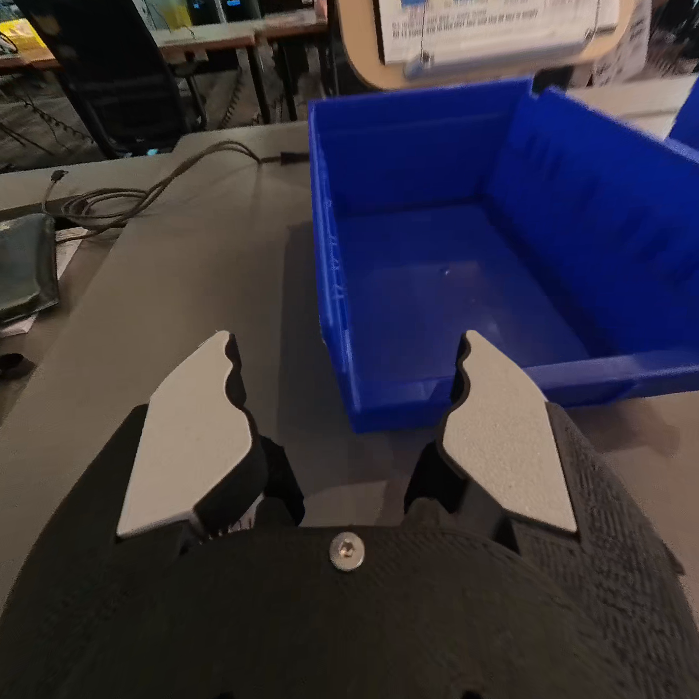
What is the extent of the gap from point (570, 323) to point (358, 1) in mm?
371

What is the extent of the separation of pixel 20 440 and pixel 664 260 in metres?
0.42

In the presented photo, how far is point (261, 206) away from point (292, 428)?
298 millimetres

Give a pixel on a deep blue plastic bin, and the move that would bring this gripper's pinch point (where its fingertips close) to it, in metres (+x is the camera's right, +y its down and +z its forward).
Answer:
[567,189], offset (0.178, -0.121, 0.095)

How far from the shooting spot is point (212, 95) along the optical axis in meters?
3.46

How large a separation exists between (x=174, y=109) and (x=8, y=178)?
4.513ft

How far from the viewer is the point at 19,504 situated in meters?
0.17

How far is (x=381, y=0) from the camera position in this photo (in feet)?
0.96

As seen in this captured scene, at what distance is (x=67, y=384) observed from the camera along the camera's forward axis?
0.726ft

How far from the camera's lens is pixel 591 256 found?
221 mm

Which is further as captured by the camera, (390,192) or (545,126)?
(390,192)

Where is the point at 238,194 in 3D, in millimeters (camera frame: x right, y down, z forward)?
(-147, -206, 389)

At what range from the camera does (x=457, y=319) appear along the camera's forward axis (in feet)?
0.77

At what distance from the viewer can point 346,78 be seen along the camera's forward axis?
5.503ft

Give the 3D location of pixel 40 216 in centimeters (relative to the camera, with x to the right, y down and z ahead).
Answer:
(-42.0, -18.2, 39.9)

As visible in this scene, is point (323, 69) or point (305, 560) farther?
point (323, 69)

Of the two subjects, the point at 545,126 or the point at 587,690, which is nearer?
the point at 587,690

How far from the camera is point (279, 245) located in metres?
0.31

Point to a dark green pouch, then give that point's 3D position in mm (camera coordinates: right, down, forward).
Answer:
(22, 264), at (-379, -98, 340)
